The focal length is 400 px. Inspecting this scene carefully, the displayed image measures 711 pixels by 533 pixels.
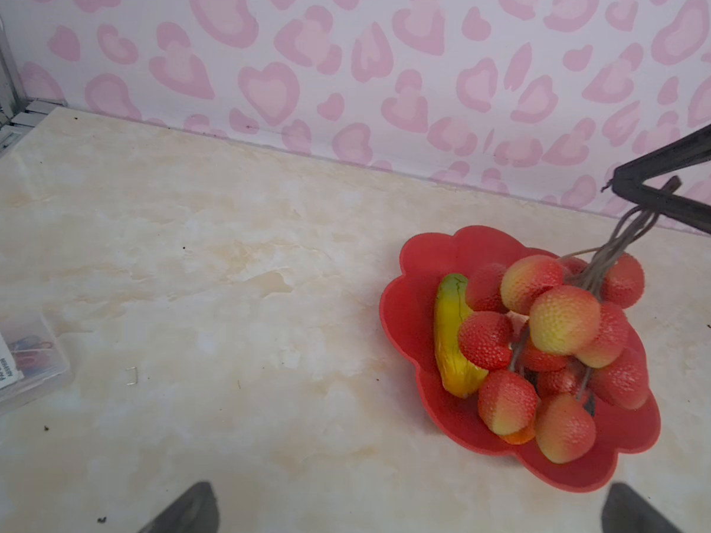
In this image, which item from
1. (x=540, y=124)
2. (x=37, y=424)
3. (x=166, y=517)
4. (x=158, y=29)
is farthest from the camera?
(x=540, y=124)

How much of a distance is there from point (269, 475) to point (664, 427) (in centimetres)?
36.4

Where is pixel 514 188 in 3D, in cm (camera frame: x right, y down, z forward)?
(25.9, -11.7, 61.7)

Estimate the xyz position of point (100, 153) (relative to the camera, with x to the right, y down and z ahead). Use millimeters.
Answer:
(-267, -113, 469)

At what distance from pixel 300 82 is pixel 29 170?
290 millimetres

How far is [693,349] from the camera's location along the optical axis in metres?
0.426

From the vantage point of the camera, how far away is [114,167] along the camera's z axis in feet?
1.499

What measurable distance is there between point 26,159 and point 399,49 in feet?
1.340

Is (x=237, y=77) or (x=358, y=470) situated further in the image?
(x=237, y=77)

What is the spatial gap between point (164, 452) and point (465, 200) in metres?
0.444

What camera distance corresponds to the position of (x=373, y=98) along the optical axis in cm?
53.2

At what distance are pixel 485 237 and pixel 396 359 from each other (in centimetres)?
16.3

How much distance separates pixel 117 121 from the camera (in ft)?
1.679

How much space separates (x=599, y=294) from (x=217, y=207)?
14.64 inches

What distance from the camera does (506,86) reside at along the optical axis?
20.33 inches

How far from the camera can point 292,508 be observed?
25.9 cm

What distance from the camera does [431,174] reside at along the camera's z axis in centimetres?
60.2

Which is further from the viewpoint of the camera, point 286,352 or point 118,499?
point 286,352

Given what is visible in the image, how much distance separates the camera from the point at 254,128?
22.15 inches

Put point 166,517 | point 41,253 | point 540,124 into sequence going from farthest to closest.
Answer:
point 540,124, point 41,253, point 166,517

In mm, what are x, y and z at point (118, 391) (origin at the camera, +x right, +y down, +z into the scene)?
(-160, 81, 296)

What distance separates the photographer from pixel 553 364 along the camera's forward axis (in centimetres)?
25.0

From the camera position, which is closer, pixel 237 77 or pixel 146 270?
pixel 146 270
